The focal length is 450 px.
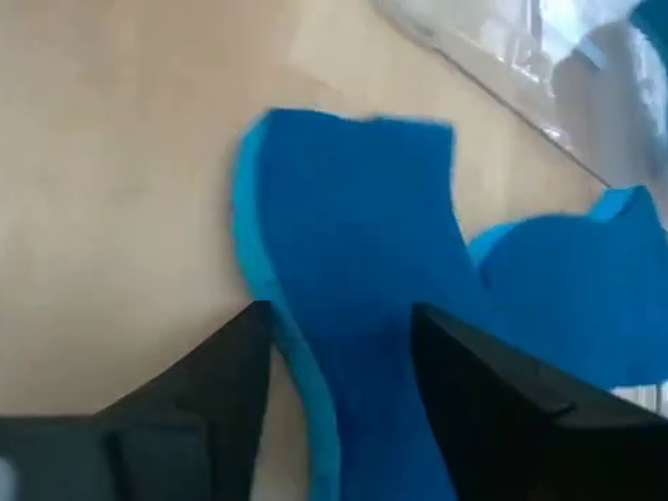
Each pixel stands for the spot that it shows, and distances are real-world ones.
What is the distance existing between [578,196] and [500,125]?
0.05 meters

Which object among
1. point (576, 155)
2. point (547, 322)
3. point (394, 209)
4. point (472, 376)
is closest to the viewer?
point (472, 376)

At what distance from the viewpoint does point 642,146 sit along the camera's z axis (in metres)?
0.23

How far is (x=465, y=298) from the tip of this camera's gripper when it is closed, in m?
0.04

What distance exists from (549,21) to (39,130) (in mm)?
208

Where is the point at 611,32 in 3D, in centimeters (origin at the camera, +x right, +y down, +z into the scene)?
(13.5, -10.7, 23.2)

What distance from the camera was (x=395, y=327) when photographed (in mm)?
113

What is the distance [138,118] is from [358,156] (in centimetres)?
5.4

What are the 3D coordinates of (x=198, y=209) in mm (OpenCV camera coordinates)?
(-33, -10, 106)

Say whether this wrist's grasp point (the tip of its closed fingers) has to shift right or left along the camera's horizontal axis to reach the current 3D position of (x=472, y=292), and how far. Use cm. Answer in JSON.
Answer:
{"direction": "right", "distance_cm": 3.8}

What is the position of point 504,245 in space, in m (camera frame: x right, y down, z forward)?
(0.050, -0.002, 0.140)

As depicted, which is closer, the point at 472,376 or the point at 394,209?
the point at 472,376

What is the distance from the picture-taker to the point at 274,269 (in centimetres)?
9.9

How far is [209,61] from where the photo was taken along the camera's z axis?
11.3 centimetres

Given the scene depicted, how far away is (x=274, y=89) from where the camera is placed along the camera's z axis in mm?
123

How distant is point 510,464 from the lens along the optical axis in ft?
0.22

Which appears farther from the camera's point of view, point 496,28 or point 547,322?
point 496,28

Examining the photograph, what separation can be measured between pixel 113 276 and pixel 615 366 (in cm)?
15.7

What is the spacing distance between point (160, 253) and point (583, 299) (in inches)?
5.20

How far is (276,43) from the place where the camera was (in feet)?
0.41

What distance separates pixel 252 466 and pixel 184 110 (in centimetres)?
8.3

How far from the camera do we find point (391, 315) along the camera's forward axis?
0.11 meters

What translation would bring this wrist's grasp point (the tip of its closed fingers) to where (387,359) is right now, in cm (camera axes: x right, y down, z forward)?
(1.3, 0.9, 0.0)

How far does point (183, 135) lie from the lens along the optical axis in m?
0.11

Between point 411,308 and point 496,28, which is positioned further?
point 496,28

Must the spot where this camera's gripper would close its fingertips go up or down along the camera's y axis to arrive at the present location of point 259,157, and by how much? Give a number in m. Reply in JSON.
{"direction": "up", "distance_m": 0.039}

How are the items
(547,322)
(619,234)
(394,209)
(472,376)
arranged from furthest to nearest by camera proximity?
1. (619,234)
2. (547,322)
3. (394,209)
4. (472,376)
